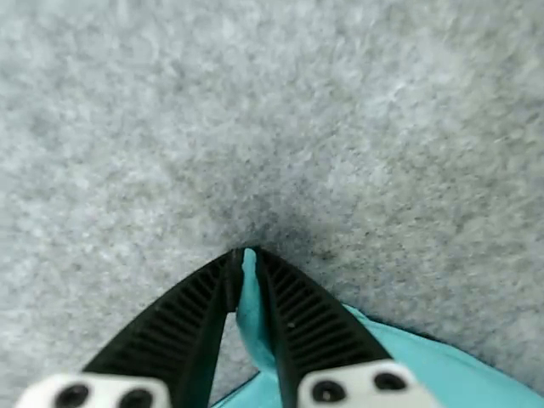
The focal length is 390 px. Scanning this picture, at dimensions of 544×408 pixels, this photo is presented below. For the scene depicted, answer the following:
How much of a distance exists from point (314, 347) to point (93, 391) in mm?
46

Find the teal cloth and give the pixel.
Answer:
(450, 374)

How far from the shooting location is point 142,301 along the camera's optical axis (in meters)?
0.146

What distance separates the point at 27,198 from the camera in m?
0.125

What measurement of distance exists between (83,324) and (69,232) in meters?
0.045

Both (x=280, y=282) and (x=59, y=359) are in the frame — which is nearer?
(x=280, y=282)

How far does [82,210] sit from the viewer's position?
0.126 meters

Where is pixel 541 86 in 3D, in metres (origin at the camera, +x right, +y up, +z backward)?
(0.071, 0.029, -0.099)

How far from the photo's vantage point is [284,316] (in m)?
0.097

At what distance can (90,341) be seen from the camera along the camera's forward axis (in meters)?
0.158

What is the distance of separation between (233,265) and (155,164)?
3.8 centimetres

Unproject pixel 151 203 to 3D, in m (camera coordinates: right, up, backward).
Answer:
(-0.036, -0.001, -0.124)

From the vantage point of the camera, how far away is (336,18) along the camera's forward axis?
94 mm

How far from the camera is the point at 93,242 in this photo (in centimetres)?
13.3

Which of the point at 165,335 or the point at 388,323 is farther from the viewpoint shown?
the point at 388,323

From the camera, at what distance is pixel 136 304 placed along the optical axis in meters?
0.147

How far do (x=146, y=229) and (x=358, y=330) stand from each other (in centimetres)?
7.5

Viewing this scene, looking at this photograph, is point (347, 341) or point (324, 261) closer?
point (347, 341)
